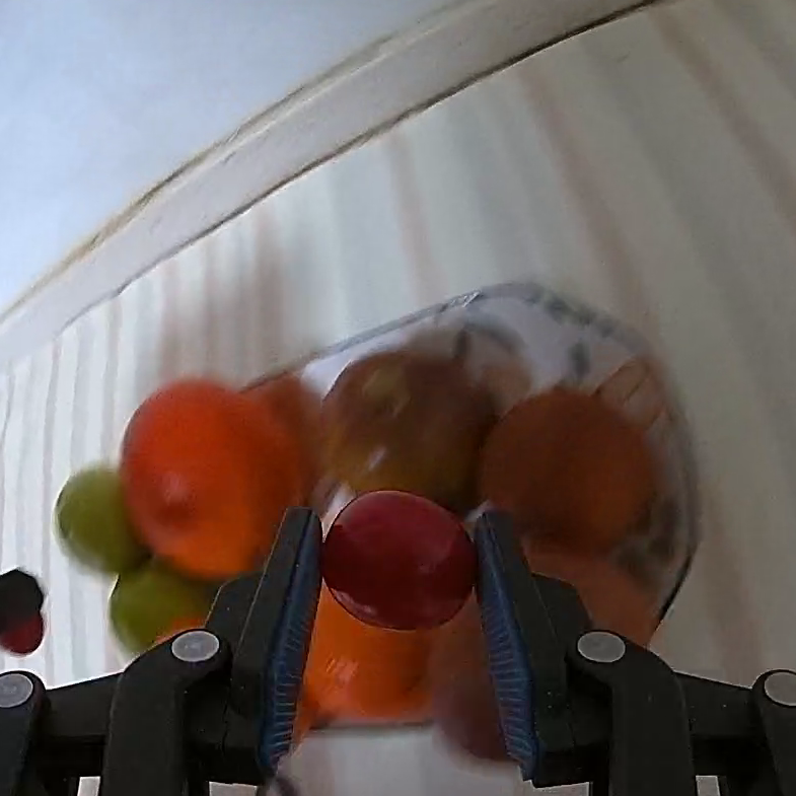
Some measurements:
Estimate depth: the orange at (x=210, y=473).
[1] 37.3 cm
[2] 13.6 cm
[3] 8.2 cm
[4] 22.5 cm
4

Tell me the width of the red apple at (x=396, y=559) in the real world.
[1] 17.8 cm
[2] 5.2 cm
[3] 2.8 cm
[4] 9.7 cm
3

